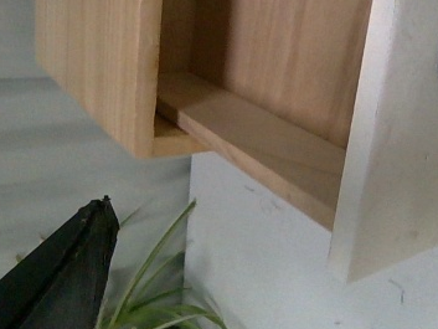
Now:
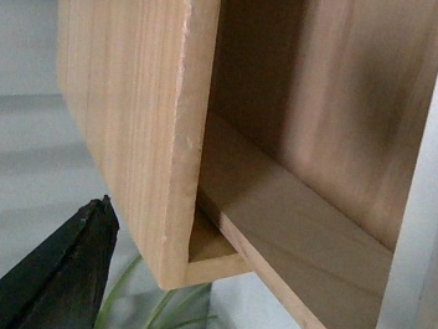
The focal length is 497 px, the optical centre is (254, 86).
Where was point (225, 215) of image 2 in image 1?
[181, 111]
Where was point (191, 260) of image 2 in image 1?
[156, 135]
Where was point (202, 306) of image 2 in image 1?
[177, 280]
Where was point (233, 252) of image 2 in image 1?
[189, 135]
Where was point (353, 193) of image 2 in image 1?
[278, 90]
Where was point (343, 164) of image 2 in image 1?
[269, 70]
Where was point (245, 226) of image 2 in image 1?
[196, 115]
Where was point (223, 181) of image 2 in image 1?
[180, 95]
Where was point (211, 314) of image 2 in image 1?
[186, 287]
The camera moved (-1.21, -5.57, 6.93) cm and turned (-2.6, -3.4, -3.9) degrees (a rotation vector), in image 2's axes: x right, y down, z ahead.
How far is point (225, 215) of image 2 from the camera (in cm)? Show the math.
In image 1: (181, 111)
Lens distortion: small
Corrected for the turn = (181, 111) rotated by (2.6, 3.4, 3.9) degrees = (210, 84)
Parallax in y = 84 - 215 = -131 px
Pixels from centre = 84 - 86 = -2 px
Depth = (focal length · move down - pixels from centre · move ahead) / parallax = (497 · (-5.57) - (-2) · 6.93) / (-131) = (-2768.29 - (-13.86)) / (-131) = -2754.43 / (-131) = 21.0 cm
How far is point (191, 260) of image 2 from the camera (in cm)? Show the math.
In image 1: (156, 135)
Lens distortion: small
Corrected for the turn = (156, 135) rotated by (2.6, 3.4, 3.9) degrees = (184, 106)
Parallax in y = 106 - 260 = -154 px
Pixels from centre = 106 - 86 = 20 px
Depth = (focal length · move down - pixels from centre · move ahead) / parallax = (497 · (-5.57) - 20 · 6.93) / (-154) = (-2768.29 - 138.6) / (-154) = -2906.89 / (-154) = 18.9 cm
